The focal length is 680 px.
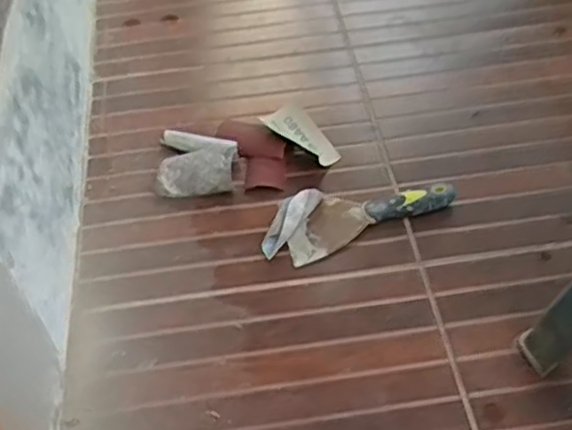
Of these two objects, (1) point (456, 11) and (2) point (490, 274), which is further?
(1) point (456, 11)

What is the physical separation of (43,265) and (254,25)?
567mm

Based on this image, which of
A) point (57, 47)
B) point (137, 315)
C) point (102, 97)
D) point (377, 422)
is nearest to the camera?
point (377, 422)

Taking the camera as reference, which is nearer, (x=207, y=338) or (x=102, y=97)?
(x=207, y=338)

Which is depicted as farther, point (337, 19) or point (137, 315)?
point (337, 19)

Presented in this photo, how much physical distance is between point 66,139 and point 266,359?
363 mm

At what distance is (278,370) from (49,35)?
476 mm

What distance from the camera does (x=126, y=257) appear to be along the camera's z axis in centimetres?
78.9

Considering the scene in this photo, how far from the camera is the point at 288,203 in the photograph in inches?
30.97

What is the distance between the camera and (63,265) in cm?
73.1

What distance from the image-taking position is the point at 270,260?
2.531 feet

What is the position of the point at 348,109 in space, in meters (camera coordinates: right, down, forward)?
(0.085, -0.141, 0.919)

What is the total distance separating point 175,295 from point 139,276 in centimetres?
4.7

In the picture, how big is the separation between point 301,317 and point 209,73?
1.486 feet

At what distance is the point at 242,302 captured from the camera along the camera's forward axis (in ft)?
2.432

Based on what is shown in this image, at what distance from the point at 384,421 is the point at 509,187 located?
0.342 m

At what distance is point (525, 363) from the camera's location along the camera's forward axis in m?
0.670

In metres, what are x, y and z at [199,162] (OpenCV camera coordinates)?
(-0.103, -0.063, 0.817)

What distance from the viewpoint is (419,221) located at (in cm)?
79.0

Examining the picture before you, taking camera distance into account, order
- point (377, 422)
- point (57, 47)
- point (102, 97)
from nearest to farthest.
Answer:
point (377, 422)
point (57, 47)
point (102, 97)

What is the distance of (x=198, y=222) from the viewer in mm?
824

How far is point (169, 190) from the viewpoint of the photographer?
0.832 metres

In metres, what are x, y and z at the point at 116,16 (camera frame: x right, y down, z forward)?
(-0.273, -0.319, 1.103)
